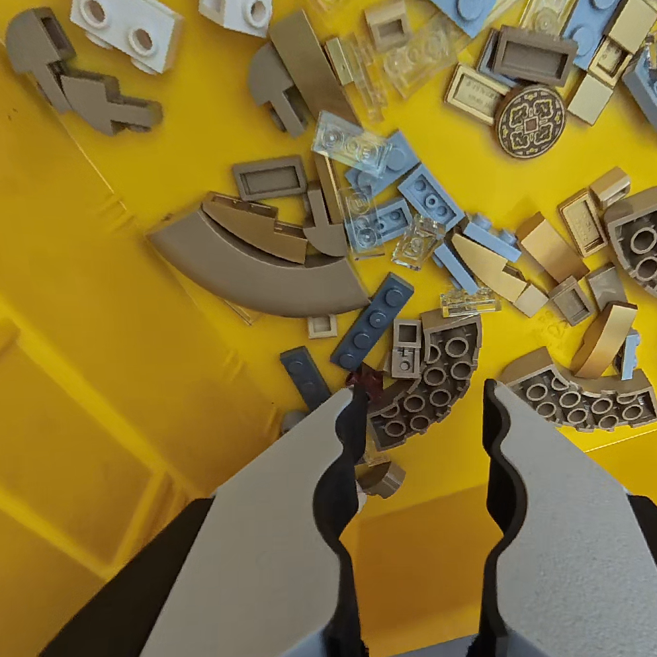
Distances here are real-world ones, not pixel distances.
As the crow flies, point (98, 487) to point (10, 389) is 23mm.
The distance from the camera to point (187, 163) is 141mm.
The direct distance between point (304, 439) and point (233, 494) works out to 20mm.
